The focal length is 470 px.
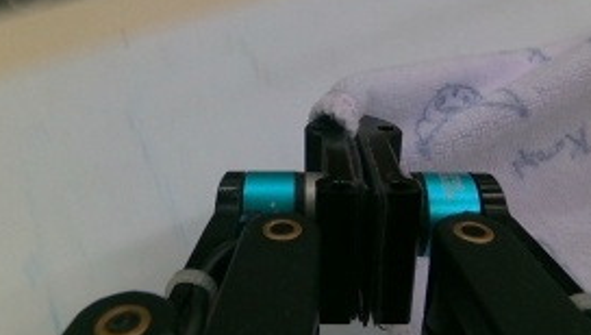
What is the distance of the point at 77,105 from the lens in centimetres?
23.5

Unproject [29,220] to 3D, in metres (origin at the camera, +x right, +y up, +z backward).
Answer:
(-0.112, -0.022, -0.202)

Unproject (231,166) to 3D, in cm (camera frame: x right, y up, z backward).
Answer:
(-2.9, 0.1, -21.8)

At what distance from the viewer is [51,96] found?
238 millimetres

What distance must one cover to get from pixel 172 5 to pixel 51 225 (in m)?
0.147

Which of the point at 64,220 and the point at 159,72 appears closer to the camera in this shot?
the point at 64,220

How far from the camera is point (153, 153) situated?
22.1 cm

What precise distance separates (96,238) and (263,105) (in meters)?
0.098

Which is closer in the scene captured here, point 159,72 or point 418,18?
point 159,72

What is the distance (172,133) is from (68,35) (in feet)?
0.321

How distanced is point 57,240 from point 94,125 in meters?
0.059

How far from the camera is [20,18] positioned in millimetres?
274

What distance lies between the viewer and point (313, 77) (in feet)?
0.814

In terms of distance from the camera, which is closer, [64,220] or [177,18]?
[64,220]

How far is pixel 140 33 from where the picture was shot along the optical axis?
0.264m

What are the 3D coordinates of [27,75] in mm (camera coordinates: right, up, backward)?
(-141, 49, -246)

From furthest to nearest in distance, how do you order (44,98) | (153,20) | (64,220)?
(153,20) → (44,98) → (64,220)

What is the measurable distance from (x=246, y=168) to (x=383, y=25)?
0.408 ft

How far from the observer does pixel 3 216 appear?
0.204 metres

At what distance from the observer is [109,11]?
275mm

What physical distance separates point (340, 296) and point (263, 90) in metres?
0.172

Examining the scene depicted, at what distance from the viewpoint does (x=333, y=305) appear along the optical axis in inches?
3.30

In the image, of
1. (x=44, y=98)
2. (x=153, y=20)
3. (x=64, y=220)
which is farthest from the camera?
(x=153, y=20)
